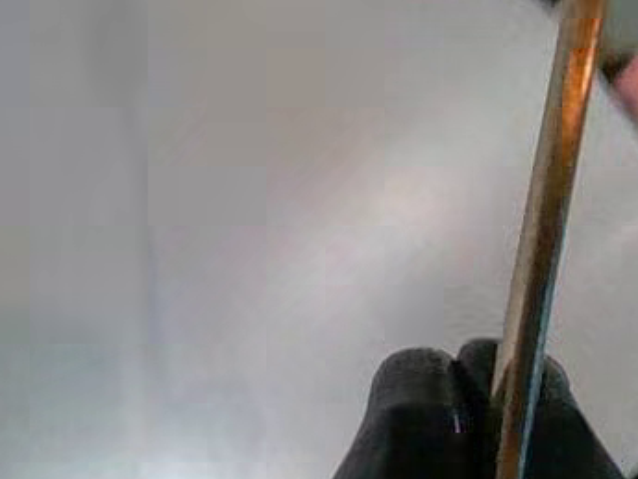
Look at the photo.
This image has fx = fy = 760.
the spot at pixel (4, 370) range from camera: 17.6 centimetres
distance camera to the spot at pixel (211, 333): 22.4 centimetres
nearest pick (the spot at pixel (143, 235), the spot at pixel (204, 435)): the spot at pixel (204, 435)
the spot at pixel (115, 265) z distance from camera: 21.6 centimetres
